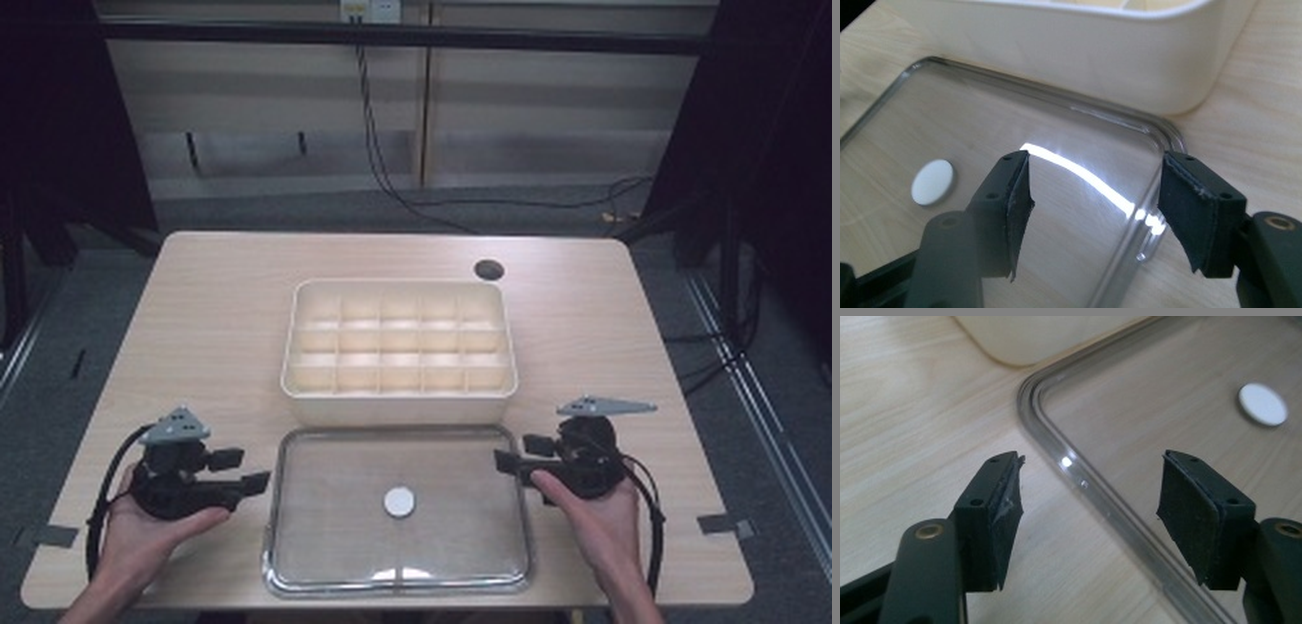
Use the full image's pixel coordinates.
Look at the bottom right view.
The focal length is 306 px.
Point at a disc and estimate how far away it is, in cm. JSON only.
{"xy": [1261, 405], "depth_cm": 21.3}
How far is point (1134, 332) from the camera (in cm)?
22.9
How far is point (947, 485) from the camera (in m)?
0.143
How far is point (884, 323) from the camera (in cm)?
18.1
